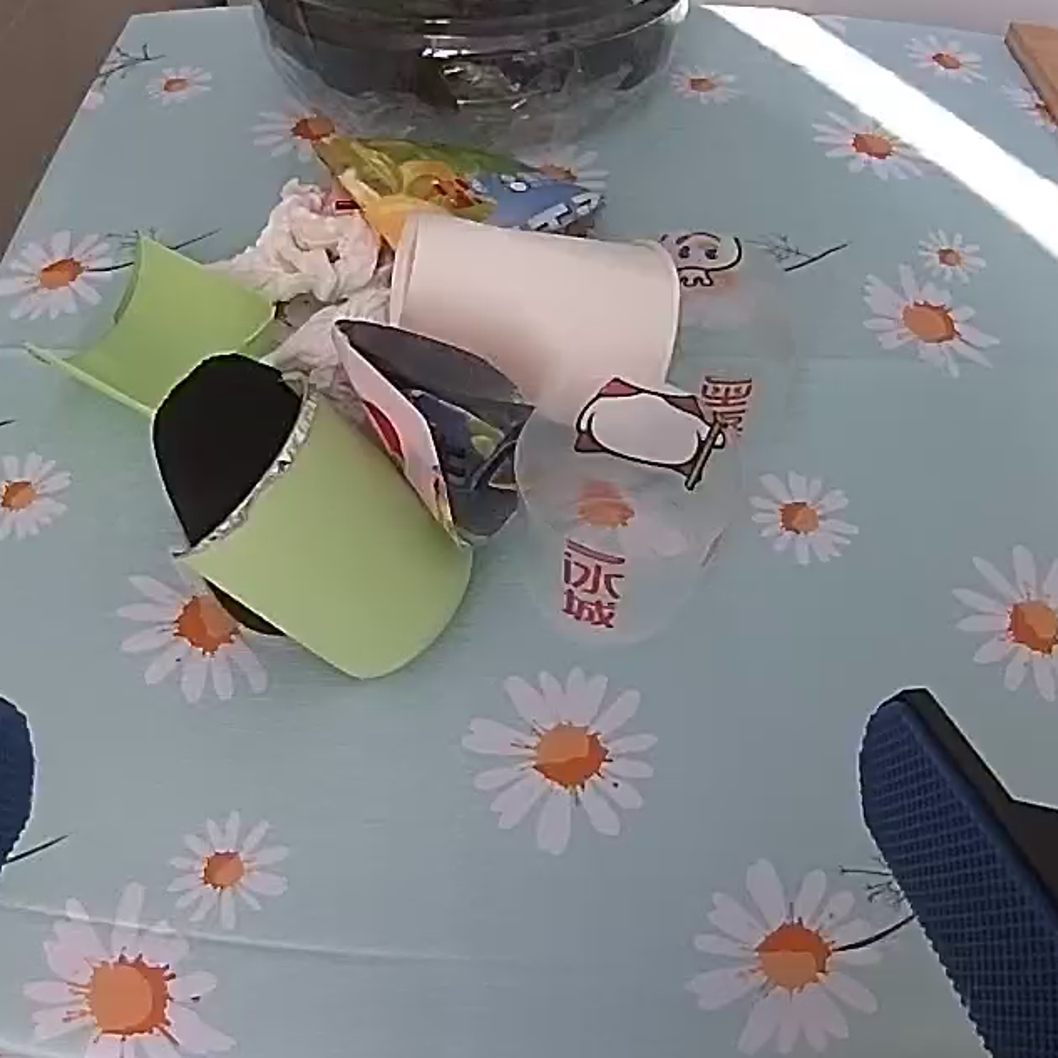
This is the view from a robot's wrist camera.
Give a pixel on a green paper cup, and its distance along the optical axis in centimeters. (x=335, y=561), 30.8cm
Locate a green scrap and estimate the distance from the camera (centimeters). (x=159, y=335), 42.9cm
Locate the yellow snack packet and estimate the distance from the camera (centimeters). (x=427, y=176), 42.5cm
